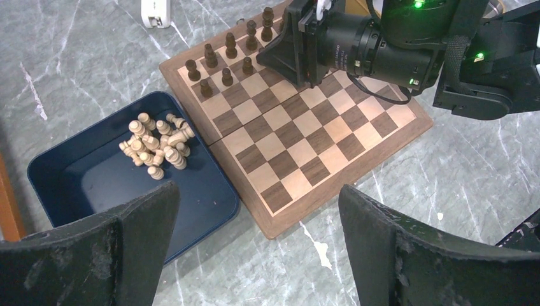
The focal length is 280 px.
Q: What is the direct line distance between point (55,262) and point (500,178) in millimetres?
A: 521mm.
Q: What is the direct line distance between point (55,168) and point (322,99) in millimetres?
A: 363mm.
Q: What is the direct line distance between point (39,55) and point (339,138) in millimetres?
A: 458mm.
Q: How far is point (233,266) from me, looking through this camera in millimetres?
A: 348mm.
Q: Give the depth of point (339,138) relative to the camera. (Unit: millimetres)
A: 377mm.
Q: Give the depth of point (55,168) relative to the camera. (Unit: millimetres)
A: 347mm.
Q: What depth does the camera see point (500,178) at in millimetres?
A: 404mm.
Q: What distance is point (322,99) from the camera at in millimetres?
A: 390mm.
